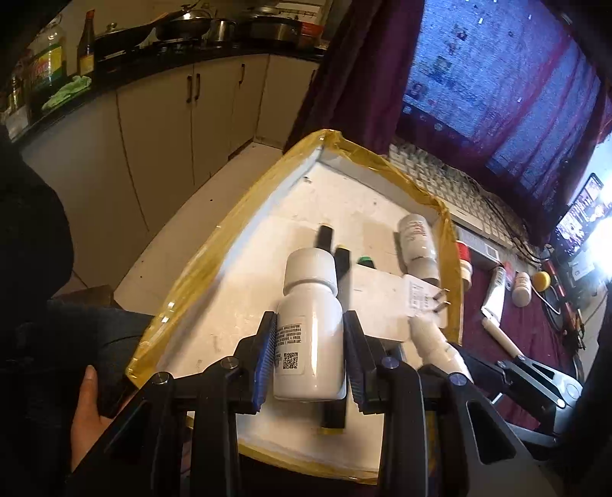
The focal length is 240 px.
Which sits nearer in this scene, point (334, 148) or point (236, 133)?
point (334, 148)

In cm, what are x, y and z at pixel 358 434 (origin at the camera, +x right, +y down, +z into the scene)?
(3.4, 11.7, 12.0)

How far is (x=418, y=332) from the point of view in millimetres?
130

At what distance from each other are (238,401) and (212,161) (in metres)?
1.384

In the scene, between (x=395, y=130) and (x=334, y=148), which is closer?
(x=334, y=148)

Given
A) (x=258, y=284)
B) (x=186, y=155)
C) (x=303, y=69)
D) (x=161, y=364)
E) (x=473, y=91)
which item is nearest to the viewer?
(x=161, y=364)

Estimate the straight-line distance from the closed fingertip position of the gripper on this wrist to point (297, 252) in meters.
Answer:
0.038

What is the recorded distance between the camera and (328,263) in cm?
12.5

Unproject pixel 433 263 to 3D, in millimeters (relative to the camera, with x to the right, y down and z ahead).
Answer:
(115, 5, 191)

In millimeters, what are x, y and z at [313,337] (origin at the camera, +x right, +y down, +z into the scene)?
(3, 34, 96)

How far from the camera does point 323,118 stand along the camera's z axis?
252 millimetres

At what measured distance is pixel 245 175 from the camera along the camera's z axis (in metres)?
1.365

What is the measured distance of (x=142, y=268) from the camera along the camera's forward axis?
872mm

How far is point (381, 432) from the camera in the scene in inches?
4.86

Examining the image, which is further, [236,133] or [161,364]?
[236,133]

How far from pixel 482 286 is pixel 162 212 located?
118.2cm

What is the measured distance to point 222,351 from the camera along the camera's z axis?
132mm

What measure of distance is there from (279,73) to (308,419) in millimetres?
1652

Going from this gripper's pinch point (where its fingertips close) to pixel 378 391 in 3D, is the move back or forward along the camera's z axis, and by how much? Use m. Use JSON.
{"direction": "back", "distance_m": 0.064}

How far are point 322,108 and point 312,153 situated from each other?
71 mm

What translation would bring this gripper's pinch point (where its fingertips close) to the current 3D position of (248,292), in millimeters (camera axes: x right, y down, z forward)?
(-41, -10, 29)

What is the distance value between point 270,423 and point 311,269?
3.79 inches

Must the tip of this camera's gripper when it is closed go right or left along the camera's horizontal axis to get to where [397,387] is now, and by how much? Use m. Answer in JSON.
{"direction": "right", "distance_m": 0.029}

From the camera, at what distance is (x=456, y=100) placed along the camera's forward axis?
0.245 meters

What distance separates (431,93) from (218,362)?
0.409 metres

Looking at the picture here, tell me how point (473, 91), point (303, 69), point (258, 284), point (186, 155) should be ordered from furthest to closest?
point (303, 69) > point (186, 155) > point (473, 91) > point (258, 284)

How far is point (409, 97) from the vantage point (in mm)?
277
